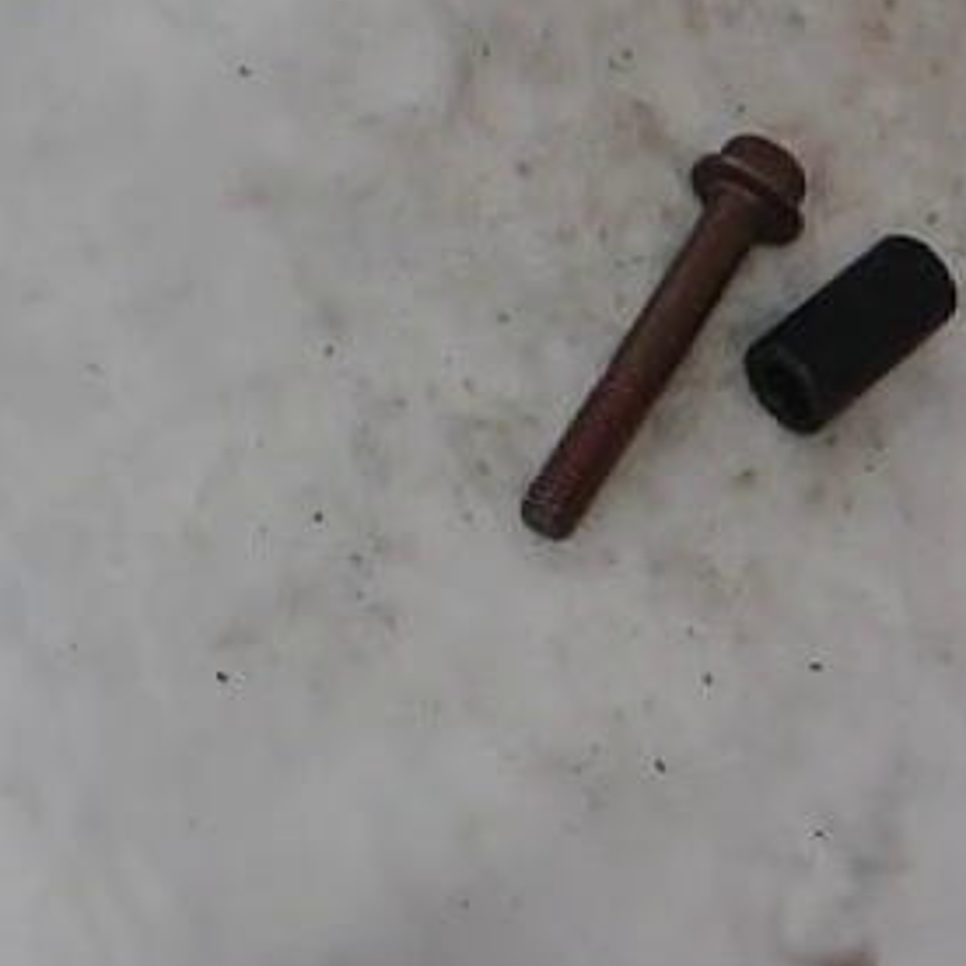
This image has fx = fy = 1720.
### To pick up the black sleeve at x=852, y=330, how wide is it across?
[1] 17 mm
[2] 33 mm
1

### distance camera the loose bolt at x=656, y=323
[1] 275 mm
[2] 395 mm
1

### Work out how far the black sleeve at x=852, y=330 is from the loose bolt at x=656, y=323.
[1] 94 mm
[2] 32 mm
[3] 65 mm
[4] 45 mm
2

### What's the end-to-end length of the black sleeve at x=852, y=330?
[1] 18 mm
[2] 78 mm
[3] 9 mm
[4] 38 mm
4

